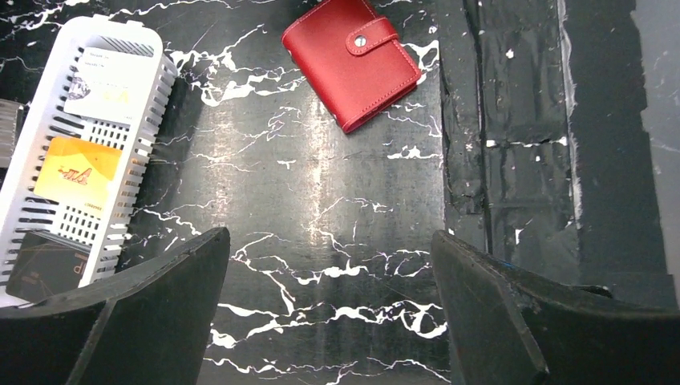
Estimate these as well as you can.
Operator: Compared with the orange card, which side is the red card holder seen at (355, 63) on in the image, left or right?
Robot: right
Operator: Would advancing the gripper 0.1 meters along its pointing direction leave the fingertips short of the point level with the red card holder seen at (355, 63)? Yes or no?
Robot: yes
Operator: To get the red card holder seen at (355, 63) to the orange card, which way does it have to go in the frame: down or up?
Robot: down
